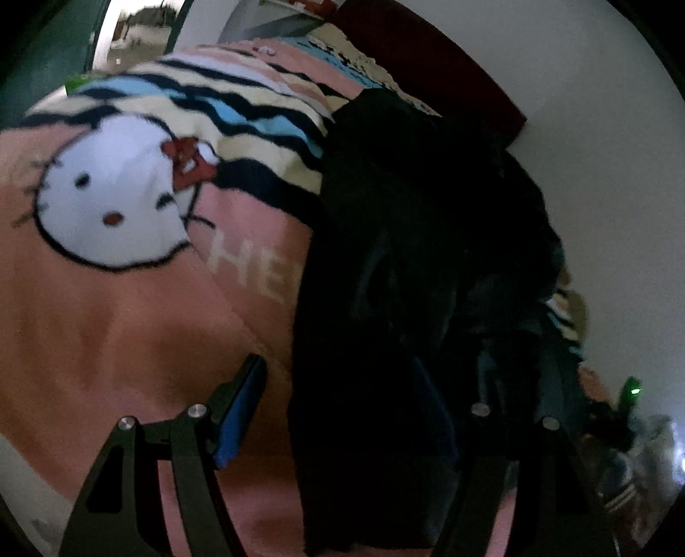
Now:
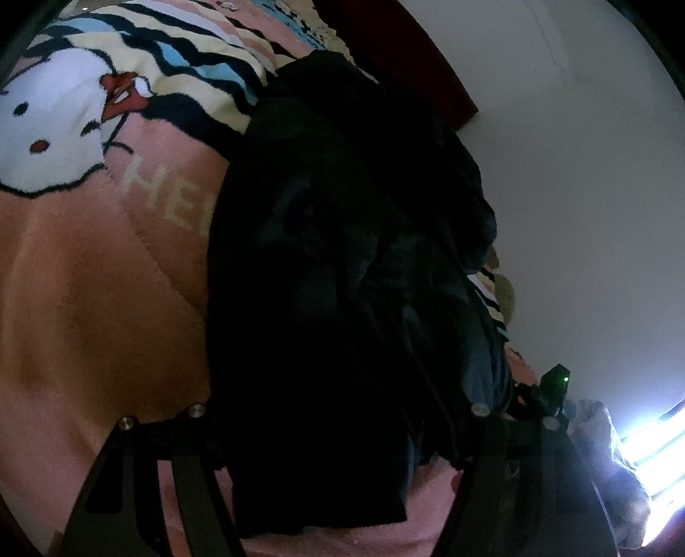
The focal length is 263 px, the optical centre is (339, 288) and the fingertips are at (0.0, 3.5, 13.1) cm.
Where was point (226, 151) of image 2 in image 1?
[305, 218]
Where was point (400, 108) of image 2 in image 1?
[458, 145]
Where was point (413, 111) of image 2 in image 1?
[471, 147]
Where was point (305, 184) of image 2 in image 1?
[386, 251]
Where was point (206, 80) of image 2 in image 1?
[268, 138]
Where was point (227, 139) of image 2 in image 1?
[304, 203]
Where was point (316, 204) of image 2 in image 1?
[397, 268]
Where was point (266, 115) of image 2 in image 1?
[335, 172]
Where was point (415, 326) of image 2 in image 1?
[491, 371]
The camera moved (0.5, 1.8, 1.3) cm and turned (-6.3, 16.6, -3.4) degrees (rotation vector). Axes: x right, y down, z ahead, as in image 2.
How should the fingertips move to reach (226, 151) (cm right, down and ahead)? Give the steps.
In image 1: (305, 218)
Lens distortion: too large to triangulate
Depth by eye ≈ 14.3 cm
Right of the camera ≈ -7.4 cm
Down from the camera ≈ -8.9 cm
From the fingertips = (right, down, depth) − fingertips = (-7.4, -8.9, 14.3) − (0.0, 3.5, 13.1) = (-7.4, -12.4, 1.2) cm
Between the fingers? no
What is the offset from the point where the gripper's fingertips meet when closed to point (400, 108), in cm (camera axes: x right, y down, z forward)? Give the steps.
In image 1: (458, 145)
Lens distortion: too large to triangulate
Depth by eye ≈ 22.9 cm
Right of the camera ≈ 6.6 cm
Down from the camera ≈ -19.4 cm
From the fingertips = (right, down, depth) − fingertips = (6.6, -19.4, 22.9) − (0.0, 3.5, 13.1) = (6.6, -22.9, 9.8) cm
Between the fingers? no
